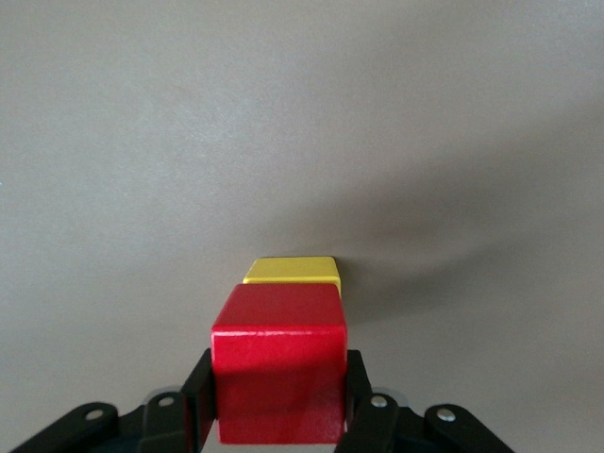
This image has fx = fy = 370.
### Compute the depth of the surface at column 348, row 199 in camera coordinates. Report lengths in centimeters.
22.3 cm

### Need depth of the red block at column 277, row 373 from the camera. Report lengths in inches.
5.3 in

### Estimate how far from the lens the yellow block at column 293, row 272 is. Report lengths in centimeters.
19.6 cm

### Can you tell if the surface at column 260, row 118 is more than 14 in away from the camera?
No

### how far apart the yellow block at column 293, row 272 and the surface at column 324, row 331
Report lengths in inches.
2.6 in

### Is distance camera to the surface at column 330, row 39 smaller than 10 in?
Yes

